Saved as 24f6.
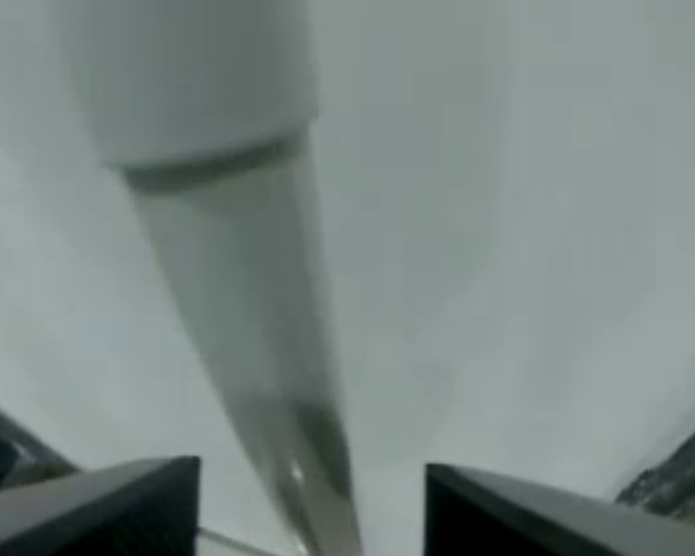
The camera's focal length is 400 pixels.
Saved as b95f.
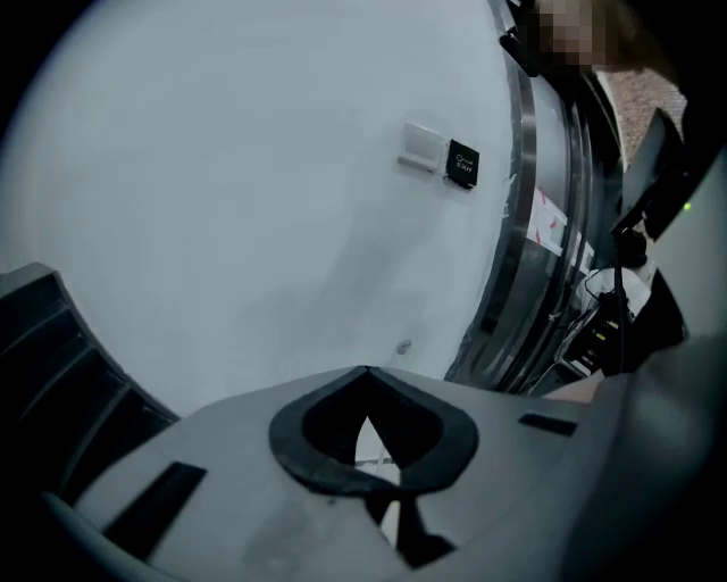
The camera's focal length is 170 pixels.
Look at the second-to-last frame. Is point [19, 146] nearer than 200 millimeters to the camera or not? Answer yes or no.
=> Yes
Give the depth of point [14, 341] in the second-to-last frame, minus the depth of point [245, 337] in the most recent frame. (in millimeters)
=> -149 millimeters
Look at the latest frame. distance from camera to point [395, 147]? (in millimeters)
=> 271 millimeters
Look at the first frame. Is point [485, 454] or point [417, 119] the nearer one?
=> Point [417, 119]
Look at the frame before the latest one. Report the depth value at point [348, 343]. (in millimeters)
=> 142 millimeters
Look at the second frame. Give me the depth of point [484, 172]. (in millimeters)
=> 308 millimeters
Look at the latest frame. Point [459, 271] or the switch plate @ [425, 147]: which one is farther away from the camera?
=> Point [459, 271]
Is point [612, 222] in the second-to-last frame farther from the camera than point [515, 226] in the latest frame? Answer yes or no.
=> No
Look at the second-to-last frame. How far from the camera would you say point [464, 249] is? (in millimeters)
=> 114 millimeters
